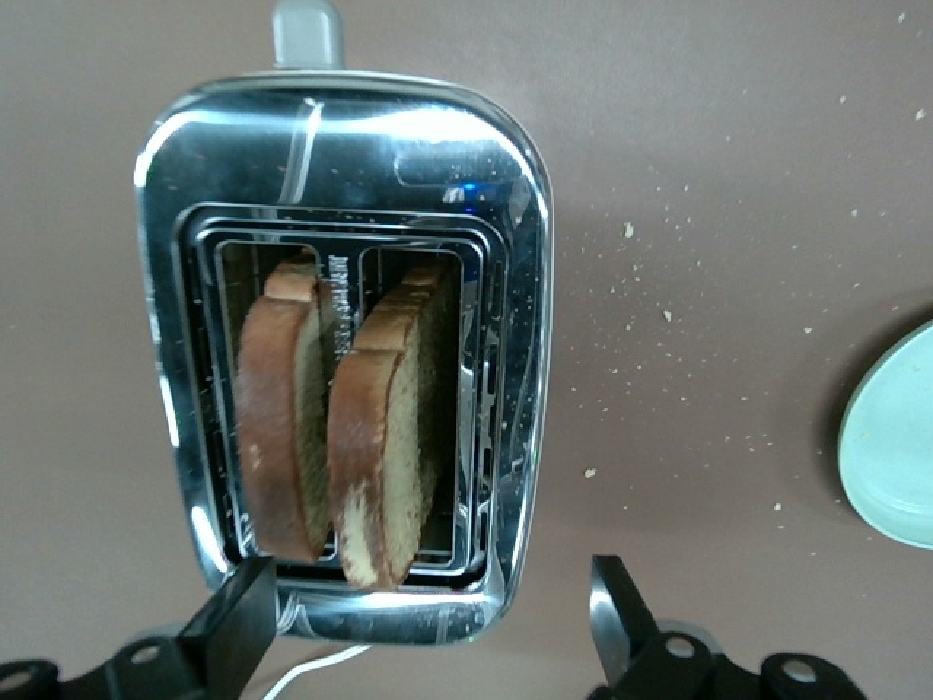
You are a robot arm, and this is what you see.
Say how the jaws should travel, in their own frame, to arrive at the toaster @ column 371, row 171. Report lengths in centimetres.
Left 2.3 cm; up 12.1 cm; forward 3.5 cm

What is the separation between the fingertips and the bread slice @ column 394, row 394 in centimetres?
Approximately 5.8 cm

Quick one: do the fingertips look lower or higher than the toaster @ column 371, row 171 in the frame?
Lower

